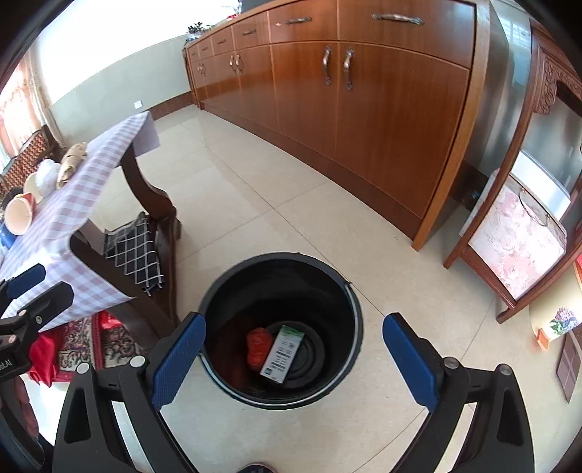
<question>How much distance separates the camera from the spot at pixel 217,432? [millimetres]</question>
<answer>Roughly 374 mm.</answer>
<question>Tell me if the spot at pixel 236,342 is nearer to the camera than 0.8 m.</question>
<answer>Yes</answer>
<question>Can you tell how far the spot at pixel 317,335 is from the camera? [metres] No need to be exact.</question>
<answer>Somewhere near 0.51 m.</answer>
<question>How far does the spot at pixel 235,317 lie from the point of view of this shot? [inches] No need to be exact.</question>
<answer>16 in, roughly.</answer>
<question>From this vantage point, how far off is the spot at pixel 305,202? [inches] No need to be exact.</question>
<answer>It's roughly 32 in from the lens.</answer>
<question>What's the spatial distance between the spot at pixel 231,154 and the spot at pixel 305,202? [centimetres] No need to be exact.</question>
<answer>Around 58 cm, point to point.</answer>
